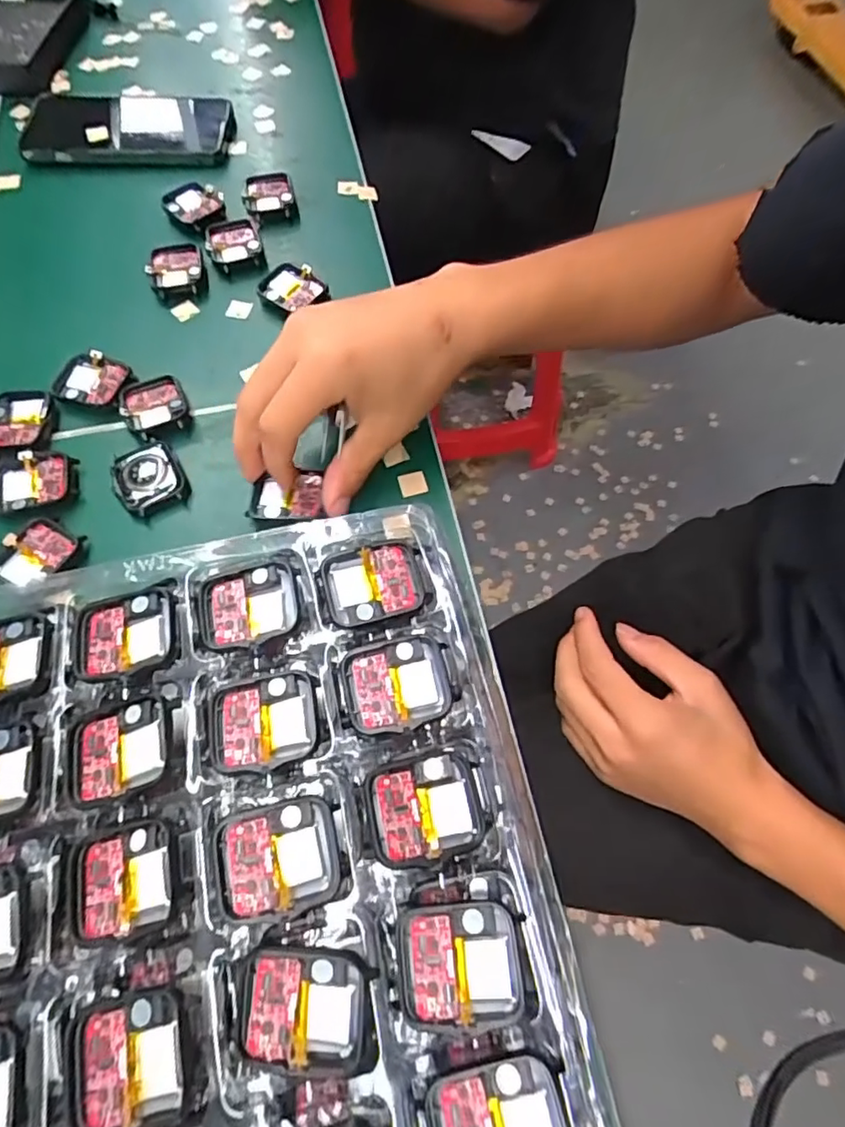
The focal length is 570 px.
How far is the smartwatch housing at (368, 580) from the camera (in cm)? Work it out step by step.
Opposite edges: (326, 601), (420, 575)
Real size ≈ 4.4 cm
Apparent size = √((420 - 326)² + (601 - 575)²) = 98 px
Distance = focal length · real size / apparent size = 570 · 4.4 / 98 = 25.6 cm
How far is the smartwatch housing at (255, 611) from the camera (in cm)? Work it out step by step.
Opposite edges: (202, 606), (298, 606)
Real size ≈ 4.3 cm
Apparent size = 298 - 202 = 96 px
Distance = focal length · real size / apparent size = 570 · 4.3 / 96 = 25.5 cm
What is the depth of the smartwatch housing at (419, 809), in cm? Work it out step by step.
Opposite edges: (373, 823), (479, 797)
Real size ≈ 4.2 cm
Apparent size = √((479 - 373)² + (823 - 797)²) = 109 px
Distance = focal length · real size / apparent size = 570 · 4.2 / 109 = 22.0 cm
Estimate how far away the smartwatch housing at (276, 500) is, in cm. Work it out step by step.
Opposite edges: (249, 505), (322, 501)
Real size ≈ 4.2 cm
Apparent size = √((322 - 249)² + (505 - 501)²) = 73 px
Distance = focal length · real size / apparent size = 570 · 4.2 / 73 = 32.8 cm
